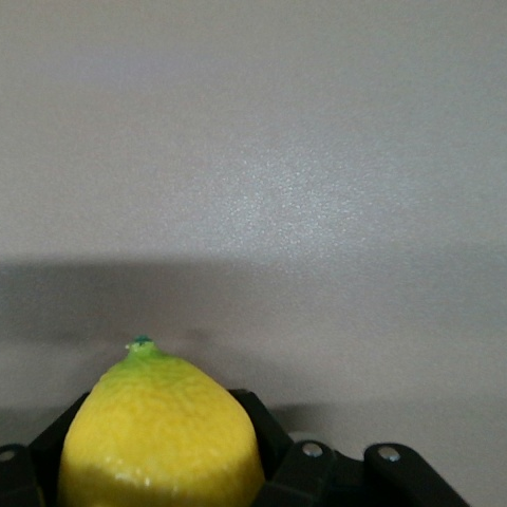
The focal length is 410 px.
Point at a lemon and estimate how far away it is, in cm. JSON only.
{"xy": [158, 437], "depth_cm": 10.4}
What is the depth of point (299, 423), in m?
0.15
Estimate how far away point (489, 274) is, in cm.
15.1
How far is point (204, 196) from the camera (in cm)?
15.1
